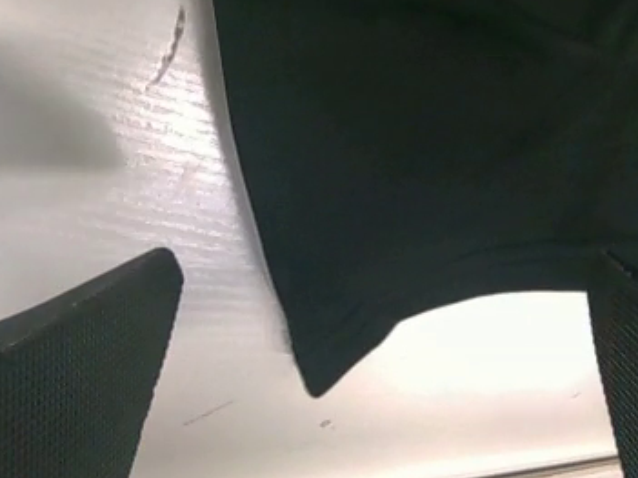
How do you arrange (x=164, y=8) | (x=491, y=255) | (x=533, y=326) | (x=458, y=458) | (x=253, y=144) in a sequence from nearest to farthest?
(x=164, y=8) < (x=253, y=144) < (x=491, y=255) < (x=533, y=326) < (x=458, y=458)

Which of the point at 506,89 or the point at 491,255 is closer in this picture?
the point at 506,89

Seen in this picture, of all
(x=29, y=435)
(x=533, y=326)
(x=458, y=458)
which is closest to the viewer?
(x=29, y=435)

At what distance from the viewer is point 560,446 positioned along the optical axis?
364 mm

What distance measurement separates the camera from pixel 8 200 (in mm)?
160

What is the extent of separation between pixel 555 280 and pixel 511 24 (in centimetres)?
11.8

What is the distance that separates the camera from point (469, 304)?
254 mm

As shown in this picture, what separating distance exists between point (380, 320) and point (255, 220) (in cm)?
6.6

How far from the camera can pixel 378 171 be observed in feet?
0.634

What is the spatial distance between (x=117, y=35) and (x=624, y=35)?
14.1 centimetres

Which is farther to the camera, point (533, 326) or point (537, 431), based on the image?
point (537, 431)

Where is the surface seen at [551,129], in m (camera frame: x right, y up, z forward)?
(0.071, 0.033, 0.210)

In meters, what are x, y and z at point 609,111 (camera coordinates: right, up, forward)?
(0.092, 0.040, 0.216)

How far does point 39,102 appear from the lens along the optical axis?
149 millimetres

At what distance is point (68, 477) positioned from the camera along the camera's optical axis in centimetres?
10.9

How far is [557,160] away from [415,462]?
15.1 centimetres

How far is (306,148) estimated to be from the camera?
179mm

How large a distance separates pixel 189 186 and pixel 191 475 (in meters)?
0.113

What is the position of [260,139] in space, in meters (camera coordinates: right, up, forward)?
(-0.013, 0.024, 0.171)

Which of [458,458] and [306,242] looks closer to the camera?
[306,242]

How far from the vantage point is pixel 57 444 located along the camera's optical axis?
0.348 ft

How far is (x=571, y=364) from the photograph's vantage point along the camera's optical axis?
316 mm

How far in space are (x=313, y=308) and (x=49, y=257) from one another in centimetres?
7.5
